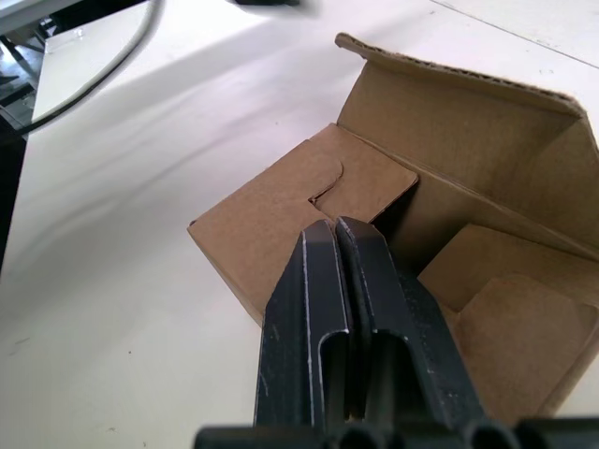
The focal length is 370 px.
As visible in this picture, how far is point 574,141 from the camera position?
7.7cm

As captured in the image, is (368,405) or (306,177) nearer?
(368,405)

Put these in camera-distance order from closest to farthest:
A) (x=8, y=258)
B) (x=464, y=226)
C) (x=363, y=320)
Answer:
(x=363, y=320), (x=464, y=226), (x=8, y=258)

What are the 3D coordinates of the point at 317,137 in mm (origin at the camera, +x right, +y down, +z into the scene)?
(7, -32, 139)

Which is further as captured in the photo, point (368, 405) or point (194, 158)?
point (194, 158)

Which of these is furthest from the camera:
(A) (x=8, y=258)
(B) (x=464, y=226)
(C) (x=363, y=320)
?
(A) (x=8, y=258)

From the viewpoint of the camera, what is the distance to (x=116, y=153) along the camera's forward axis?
0.28 meters

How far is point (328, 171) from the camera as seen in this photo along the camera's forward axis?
126 millimetres

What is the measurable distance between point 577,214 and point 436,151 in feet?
0.13

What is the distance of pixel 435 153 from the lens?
109mm

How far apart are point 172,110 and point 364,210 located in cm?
24.2

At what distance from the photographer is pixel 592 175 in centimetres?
7.8

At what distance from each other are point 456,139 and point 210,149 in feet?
0.64

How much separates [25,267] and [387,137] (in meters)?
0.23

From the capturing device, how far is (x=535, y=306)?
80mm

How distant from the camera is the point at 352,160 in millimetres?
128

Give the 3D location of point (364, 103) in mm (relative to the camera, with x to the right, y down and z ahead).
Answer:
(23, -42, 130)

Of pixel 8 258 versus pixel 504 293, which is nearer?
pixel 504 293

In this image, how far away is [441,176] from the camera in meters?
0.11

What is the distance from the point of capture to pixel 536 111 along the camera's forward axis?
0.08 m

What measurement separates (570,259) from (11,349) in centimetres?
25.1

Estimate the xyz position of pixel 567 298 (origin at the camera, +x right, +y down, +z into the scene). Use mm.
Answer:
(59, 17, 79)

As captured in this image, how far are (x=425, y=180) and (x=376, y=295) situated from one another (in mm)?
62
